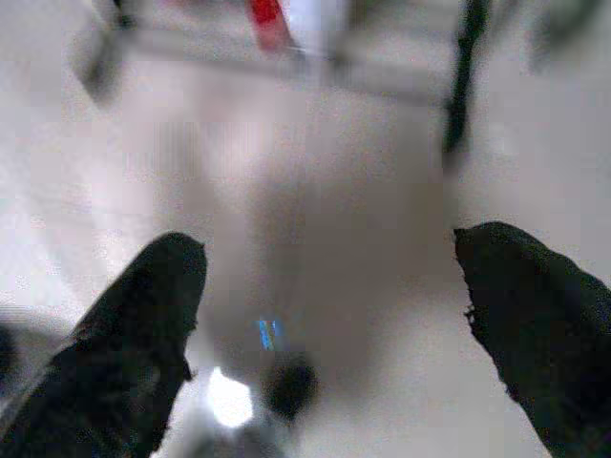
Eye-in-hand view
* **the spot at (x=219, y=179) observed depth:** 68 centimeters
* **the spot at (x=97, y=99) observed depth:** 74 centimeters
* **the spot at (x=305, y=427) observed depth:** 58 centimeters
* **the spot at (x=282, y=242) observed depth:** 65 centimeters
